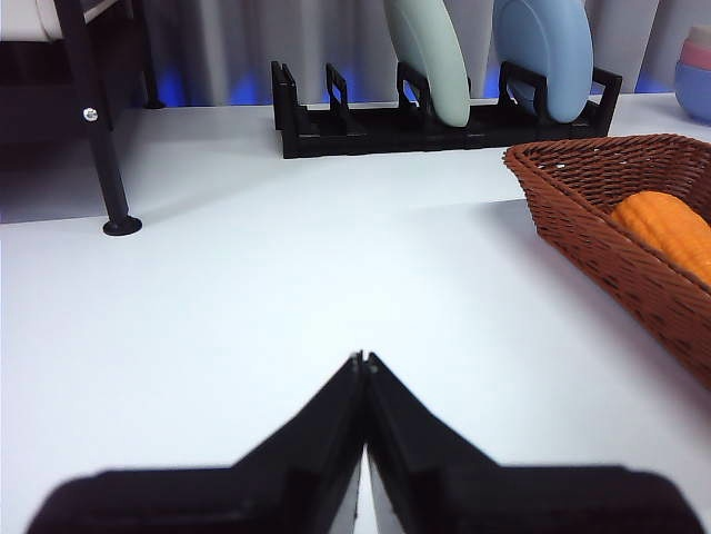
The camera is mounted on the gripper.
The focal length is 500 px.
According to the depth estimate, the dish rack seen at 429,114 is 580 mm from the camera.
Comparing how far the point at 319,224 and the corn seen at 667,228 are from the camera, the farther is the point at 319,224.
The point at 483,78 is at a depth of 798 mm.
